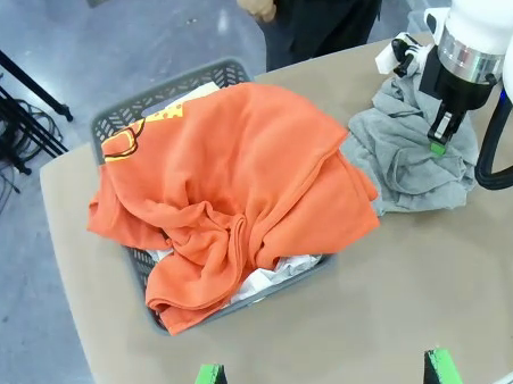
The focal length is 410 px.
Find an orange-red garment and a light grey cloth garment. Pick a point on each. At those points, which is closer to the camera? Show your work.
Orange-red garment: at (234, 177), depth ≈ 43.6 cm
Light grey cloth garment: at (386, 143), depth ≈ 58.9 cm
Depths: 43.6 < 58.9
Answer: orange-red garment
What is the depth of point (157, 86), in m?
0.492
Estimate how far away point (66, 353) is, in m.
1.325
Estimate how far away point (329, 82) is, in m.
0.637
